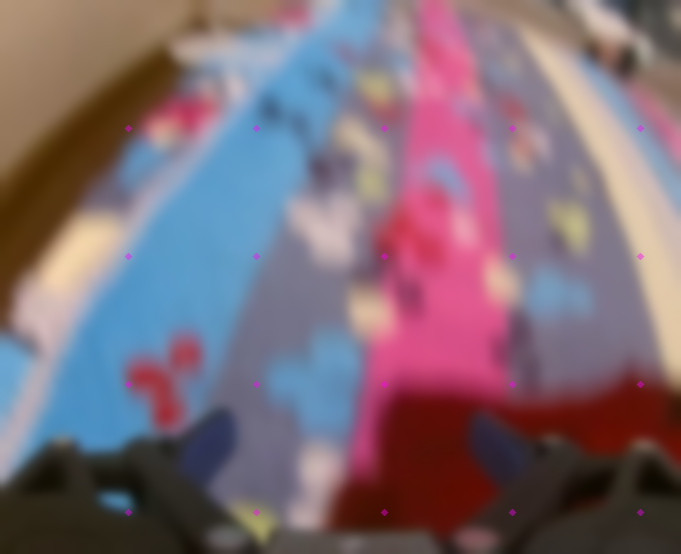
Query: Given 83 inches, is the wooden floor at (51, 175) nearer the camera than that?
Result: yes
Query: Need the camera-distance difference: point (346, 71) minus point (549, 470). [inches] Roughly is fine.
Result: ~20 inches
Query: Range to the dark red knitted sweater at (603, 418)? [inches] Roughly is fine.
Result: ~11 inches
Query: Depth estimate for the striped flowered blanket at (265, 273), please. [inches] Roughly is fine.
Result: ~13 inches
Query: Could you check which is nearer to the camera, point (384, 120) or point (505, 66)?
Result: point (384, 120)
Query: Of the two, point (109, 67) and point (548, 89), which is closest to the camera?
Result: point (548, 89)
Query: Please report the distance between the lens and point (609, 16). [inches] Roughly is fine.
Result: ~54 inches
